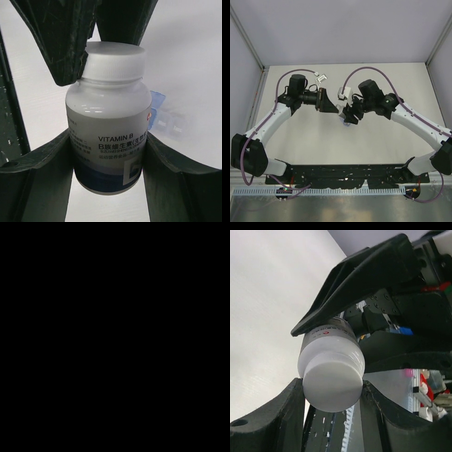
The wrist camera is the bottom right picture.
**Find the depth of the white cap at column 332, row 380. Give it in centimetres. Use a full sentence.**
In this image, the depth of the white cap at column 332, row 380 is roughly 12.9 centimetres.

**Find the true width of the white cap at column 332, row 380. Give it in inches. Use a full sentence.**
The width of the white cap at column 332, row 380 is 1.4 inches.

